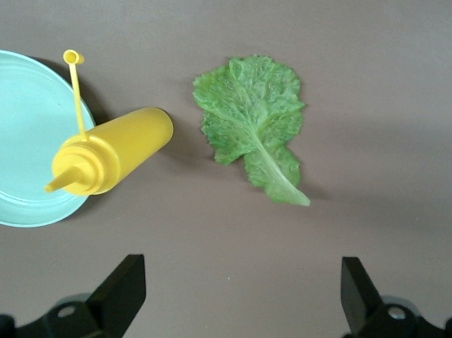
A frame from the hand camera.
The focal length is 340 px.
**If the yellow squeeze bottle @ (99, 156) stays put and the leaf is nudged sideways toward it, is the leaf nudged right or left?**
Left.

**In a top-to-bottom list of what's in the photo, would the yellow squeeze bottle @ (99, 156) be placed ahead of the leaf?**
No.

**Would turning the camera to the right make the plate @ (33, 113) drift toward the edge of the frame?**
Yes.

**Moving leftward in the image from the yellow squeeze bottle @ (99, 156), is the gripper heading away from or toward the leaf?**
Away from.

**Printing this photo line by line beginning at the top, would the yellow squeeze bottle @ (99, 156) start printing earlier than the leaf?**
No.

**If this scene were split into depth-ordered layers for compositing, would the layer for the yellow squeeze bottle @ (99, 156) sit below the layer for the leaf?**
No.

